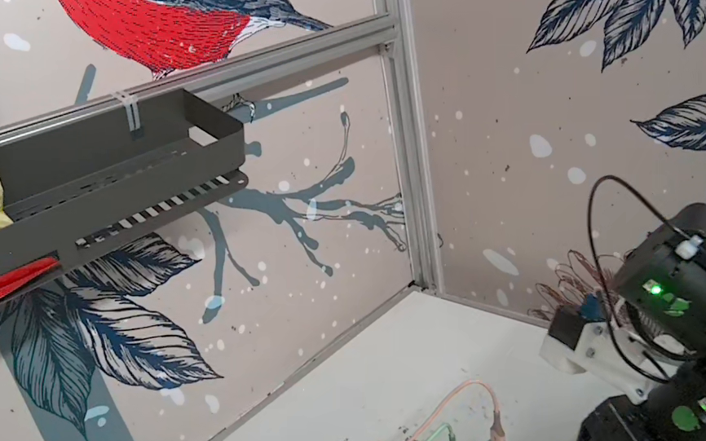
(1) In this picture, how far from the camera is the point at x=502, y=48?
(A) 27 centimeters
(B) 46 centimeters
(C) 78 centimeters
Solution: (C)
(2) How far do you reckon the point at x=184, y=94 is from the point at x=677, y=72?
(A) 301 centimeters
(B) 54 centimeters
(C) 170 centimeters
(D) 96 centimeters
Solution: (B)
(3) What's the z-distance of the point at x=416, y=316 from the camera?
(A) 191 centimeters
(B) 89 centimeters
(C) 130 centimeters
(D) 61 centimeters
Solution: (B)
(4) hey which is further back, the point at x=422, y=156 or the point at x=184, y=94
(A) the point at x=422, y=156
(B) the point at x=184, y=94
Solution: (A)
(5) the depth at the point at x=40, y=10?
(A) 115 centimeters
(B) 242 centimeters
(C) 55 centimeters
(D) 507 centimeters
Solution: (C)
